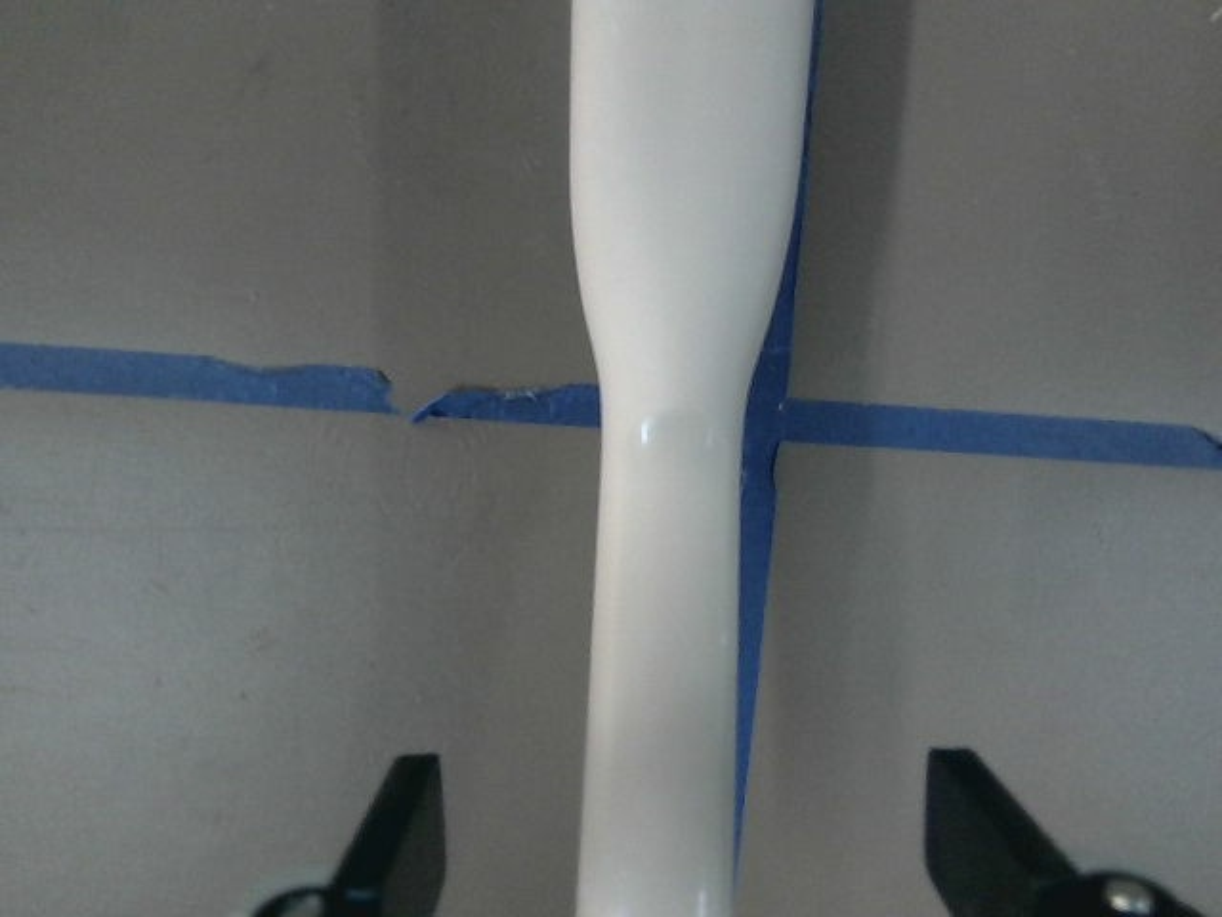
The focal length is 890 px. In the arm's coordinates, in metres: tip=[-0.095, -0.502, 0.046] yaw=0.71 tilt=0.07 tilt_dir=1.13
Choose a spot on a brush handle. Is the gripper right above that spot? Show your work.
Brush handle: pixel (690, 86)
Where the gripper would land: (681, 780)
Offset right in the image ≈ 0.002 m
Offset up in the image ≈ 0.117 m
Image right, in the arm's axes = (cos(yaw), sin(yaw)) = (cos(0.71), sin(0.71)) = (0.758, 0.652)
Image up, in the arm's axes = (-sin(yaw), cos(yaw)) = (-0.652, 0.758)
Move = offset right × image right + offset up × image up = 0.002 × (0.758, 0.652) + 0.117 × (-0.652, 0.758) = (-0.075, 0.090) m
Target = tip + move = (-0.095, -0.502) + (-0.075, 0.090) = (-0.170, -0.412) m
Length of the move = √((-0.075)² + 0.090²) = 0.117 m
Lined up (within 0.02 m)? 0.117 ≥ 0.02, so no
